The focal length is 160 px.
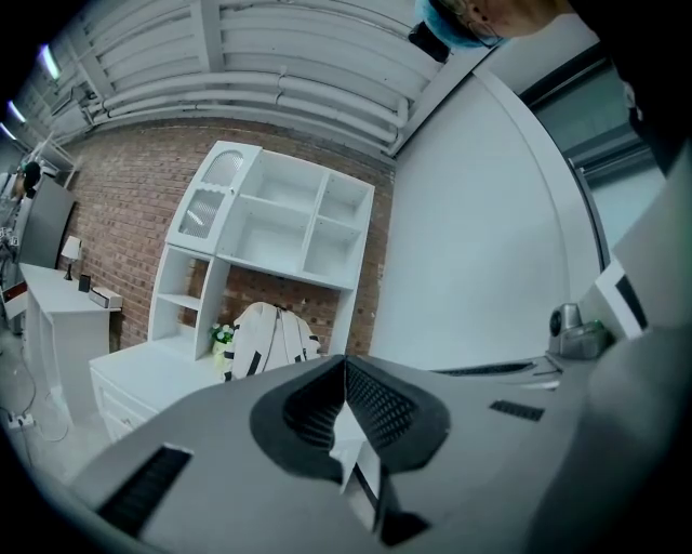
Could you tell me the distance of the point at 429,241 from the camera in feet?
2.694

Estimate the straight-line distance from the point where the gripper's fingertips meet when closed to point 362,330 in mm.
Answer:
1085

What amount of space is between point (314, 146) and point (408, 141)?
90.5cm

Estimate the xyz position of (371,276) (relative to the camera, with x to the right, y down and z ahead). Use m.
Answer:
(0.186, -0.001, 1.199)

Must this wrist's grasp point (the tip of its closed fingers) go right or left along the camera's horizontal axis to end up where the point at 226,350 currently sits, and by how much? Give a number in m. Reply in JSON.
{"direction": "left", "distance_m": 0.457}

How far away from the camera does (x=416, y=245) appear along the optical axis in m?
0.920

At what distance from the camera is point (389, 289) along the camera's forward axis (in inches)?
43.13

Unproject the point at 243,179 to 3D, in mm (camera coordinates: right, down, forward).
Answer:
(-520, -496, 678)

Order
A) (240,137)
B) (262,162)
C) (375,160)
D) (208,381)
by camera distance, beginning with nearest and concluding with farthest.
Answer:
(208,381), (262,162), (240,137), (375,160)

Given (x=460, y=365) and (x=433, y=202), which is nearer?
(x=460, y=365)

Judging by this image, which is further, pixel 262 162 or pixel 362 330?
pixel 362 330

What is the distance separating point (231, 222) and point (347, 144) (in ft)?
4.137

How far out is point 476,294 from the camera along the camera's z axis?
513mm

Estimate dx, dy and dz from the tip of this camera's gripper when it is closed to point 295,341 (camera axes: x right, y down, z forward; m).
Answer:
(-0.217, 0.215, 0.525)

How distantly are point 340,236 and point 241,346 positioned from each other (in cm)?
78.4

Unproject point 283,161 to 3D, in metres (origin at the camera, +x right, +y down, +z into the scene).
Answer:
(-0.367, -0.676, 0.812)

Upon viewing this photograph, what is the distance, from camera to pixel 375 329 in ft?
3.715

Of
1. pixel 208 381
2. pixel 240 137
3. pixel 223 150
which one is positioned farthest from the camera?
pixel 240 137

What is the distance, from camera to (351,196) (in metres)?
1.039

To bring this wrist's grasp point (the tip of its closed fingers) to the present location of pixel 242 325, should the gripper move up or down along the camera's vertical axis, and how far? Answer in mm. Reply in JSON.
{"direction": "down", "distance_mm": 144}

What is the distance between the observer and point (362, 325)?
3.741 ft

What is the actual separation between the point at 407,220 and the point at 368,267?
0.440 meters

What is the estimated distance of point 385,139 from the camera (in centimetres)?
107.8

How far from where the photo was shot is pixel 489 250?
0.491m

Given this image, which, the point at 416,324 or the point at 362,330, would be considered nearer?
the point at 416,324

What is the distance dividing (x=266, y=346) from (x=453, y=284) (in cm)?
79.8

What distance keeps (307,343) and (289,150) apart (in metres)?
1.417
